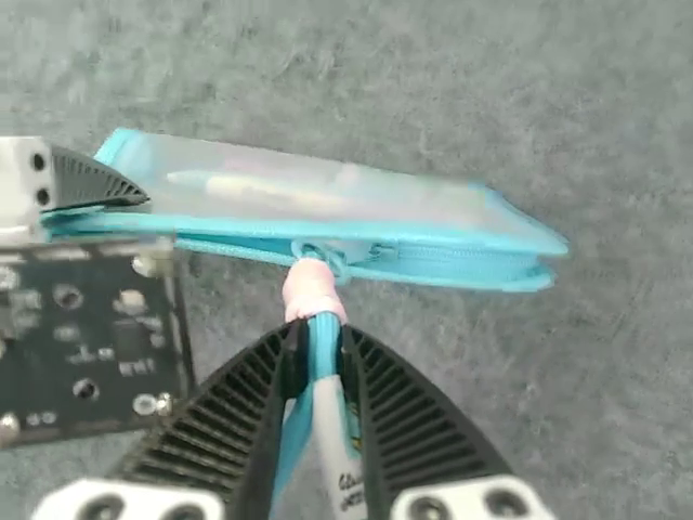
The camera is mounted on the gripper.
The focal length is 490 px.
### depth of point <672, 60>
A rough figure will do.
It's 13 inches away.

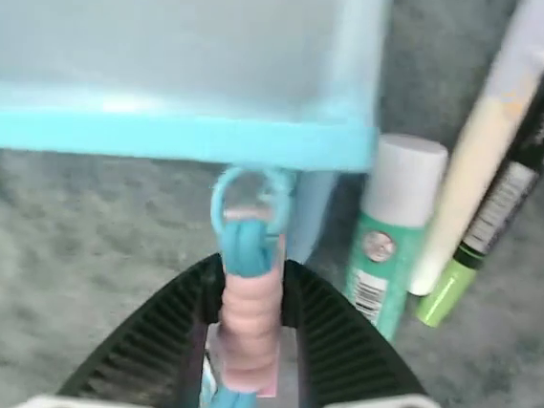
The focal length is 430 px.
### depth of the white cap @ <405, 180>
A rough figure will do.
It's 5 inches away.

